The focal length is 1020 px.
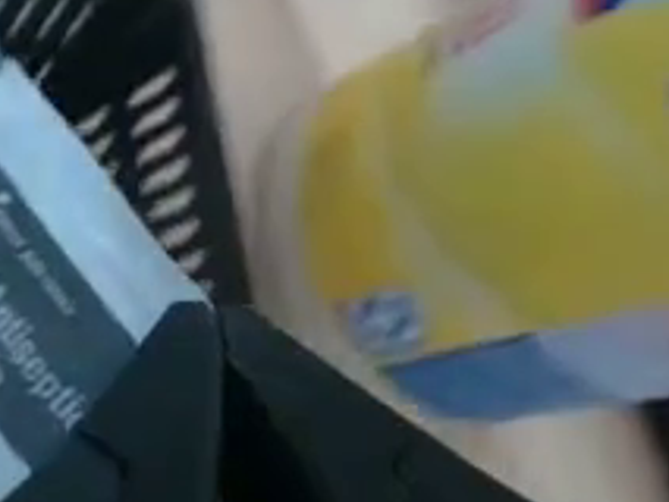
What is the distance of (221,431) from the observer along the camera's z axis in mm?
84

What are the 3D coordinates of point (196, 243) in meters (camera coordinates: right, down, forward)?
(-0.029, -0.002, 0.213)

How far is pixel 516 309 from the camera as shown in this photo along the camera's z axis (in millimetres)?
218

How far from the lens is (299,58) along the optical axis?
0.315 meters

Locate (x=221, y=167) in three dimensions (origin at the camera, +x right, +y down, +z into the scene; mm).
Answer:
(-24, -17, 211)

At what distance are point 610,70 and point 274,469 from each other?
14.1 centimetres

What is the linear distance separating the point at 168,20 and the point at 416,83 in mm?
64

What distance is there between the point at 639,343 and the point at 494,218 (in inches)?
1.40

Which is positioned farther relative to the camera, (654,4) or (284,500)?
(654,4)

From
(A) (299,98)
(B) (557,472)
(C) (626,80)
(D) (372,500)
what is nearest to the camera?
(D) (372,500)

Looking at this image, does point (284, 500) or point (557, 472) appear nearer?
point (284, 500)

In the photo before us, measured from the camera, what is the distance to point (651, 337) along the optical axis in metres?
0.212

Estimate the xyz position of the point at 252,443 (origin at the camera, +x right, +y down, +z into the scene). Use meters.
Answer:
(-0.007, 0.016, 0.085)

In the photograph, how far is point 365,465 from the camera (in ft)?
0.239

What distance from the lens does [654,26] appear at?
7.66 inches

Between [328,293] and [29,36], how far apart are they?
0.097 m

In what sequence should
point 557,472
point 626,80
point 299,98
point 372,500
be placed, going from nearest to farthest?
point 372,500 → point 626,80 → point 299,98 → point 557,472

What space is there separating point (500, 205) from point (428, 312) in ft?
0.102

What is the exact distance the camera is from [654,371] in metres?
0.221

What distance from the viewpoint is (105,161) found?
231 millimetres

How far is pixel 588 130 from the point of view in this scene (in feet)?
0.657

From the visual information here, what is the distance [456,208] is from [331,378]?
0.141m
